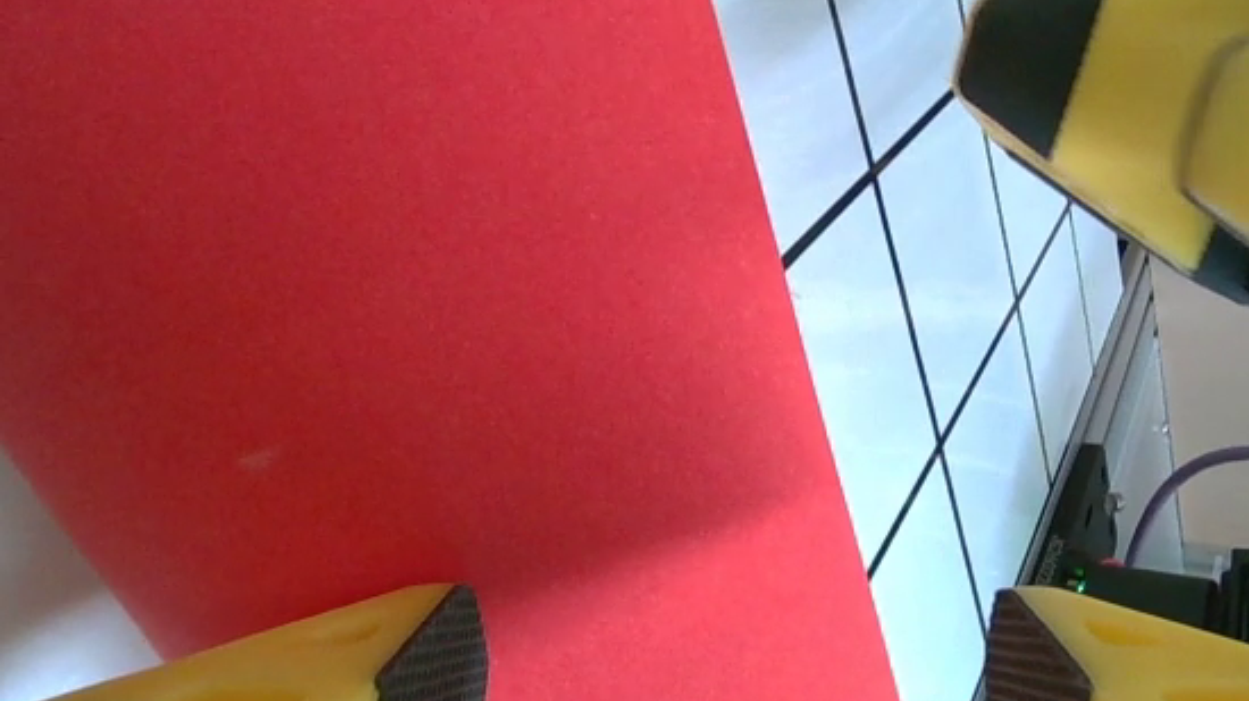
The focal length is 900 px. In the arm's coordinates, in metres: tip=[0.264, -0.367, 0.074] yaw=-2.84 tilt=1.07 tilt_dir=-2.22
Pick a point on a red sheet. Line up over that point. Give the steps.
Red sheet: at (391, 277)
Going straight down, the gripper lands at: (631, 607)
Gap right in the picture ≈ -0.029 m
Gap up in the picture ≈ 0.035 m
Picture right, in the arm's axes = (cos(yaw), sin(yaw)) = (cos(-2.84), sin(-2.84)) = (-0.955, -0.297)
Picture up, in the arm's axes = (-sin(yaw), cos(yaw)) = (0.297, -0.955)
Move = gap right × picture right + gap up × picture up = -0.029 × (-0.955, -0.297) + 0.035 × (0.297, -0.955) = (0.038, -0.025) m
Target = tip + move = (0.264, -0.367) + (0.038, -0.025) = (0.302, -0.392) m
Distance to move = √(0.038² + (-0.025)²) = 0.045 m
Lined up before moving (within 0.02 m)? 0.045 ≥ 0.02, so no
